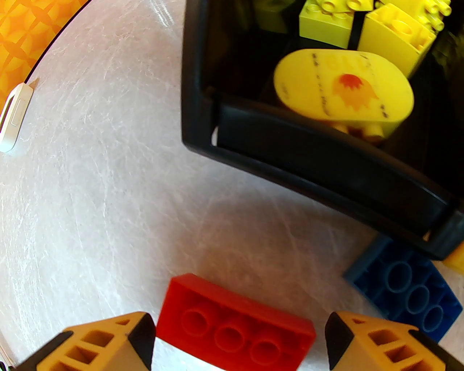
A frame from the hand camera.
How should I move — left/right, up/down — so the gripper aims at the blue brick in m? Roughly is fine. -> Just 0.07 metres right and 0.02 metres up.
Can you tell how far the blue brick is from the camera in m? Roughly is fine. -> It's roughly 0.08 metres from the lens.
